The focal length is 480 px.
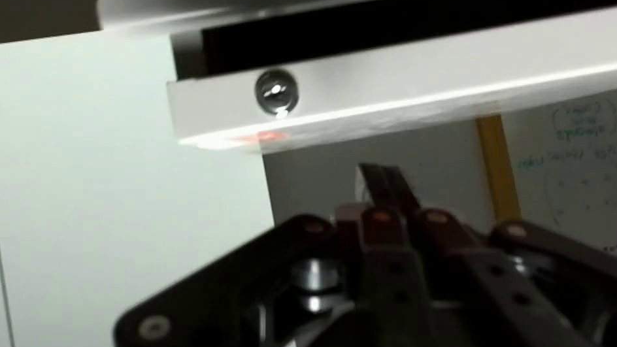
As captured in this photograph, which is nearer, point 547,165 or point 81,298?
point 81,298

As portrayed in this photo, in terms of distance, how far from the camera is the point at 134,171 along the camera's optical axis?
2.269ft

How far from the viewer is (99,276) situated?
0.678 meters

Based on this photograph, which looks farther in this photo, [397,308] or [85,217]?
[85,217]

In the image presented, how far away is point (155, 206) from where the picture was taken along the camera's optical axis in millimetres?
692

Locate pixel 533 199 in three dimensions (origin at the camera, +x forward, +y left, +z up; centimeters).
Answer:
(102.0, -46.2, -5.3)

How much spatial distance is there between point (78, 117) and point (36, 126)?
62 millimetres

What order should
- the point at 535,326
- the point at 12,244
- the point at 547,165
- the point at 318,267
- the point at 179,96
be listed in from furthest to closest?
the point at 547,165
the point at 12,244
the point at 179,96
the point at 318,267
the point at 535,326

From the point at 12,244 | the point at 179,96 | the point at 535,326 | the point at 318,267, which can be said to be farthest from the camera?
the point at 12,244

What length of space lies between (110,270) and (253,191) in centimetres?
23.3

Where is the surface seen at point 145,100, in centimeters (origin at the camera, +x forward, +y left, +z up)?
(69.9, 24.3, 10.9)

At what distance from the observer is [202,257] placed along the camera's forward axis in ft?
2.284

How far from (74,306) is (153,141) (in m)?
0.258

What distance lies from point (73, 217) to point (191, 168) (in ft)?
0.598

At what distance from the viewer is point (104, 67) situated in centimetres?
69.7

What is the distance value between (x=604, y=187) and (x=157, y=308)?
113.9cm

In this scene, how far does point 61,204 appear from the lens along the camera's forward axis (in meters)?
0.679

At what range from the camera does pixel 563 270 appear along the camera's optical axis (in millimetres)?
117

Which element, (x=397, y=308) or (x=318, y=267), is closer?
(x=397, y=308)

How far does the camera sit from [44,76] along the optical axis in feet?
2.261

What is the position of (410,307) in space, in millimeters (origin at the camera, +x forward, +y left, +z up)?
(89, -18, -24)

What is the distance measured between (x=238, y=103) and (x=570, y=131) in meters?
1.001

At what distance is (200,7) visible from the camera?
152 mm
